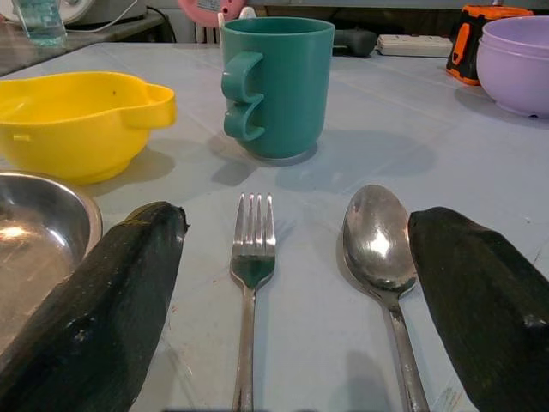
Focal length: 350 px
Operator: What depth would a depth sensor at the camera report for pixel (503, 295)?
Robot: Roughly 6.2 cm
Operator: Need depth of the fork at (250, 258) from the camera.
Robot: Roughly 18.3 cm
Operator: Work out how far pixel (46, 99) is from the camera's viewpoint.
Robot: Roughly 26.8 cm
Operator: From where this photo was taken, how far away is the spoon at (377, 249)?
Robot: Roughly 16.8 cm
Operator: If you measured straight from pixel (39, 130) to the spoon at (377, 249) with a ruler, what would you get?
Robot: Roughly 19.3 cm
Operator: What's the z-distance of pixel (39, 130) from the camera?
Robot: Roughly 19.4 cm
